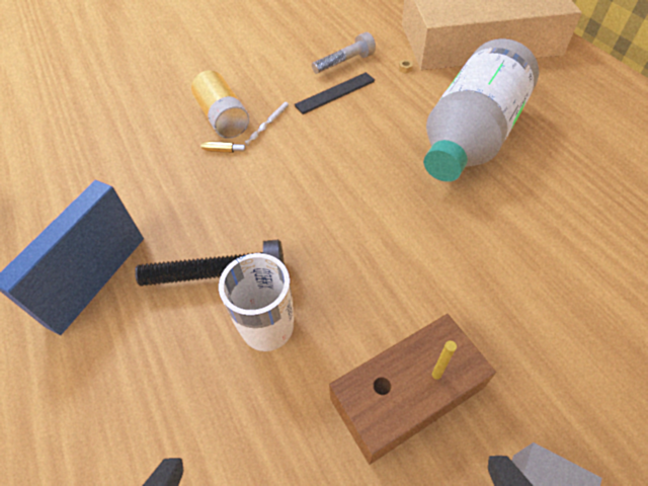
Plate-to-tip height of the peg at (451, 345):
4 centimetres
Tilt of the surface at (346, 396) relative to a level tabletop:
0°
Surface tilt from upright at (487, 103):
71°
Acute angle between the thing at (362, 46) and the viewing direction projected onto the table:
56°
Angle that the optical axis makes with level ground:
55°
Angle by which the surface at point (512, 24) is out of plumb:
1°
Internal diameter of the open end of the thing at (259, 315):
4 centimetres
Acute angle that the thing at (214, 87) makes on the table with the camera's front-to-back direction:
26°
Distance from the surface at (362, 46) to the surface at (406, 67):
5 centimetres
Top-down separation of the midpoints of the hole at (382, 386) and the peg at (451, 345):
3 centimetres
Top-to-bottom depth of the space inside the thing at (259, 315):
5 centimetres
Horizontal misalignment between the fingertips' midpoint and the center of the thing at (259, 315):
11 centimetres
